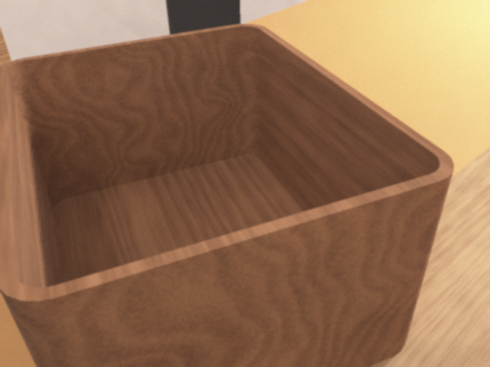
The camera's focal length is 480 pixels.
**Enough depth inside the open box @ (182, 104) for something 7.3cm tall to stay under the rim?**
Yes

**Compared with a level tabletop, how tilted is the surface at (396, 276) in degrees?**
90°

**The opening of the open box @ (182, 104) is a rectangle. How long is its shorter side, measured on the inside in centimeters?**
19.3cm

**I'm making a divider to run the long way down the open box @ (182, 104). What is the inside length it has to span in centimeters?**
23.5cm

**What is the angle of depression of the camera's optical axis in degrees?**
36°

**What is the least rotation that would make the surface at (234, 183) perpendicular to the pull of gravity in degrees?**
0°

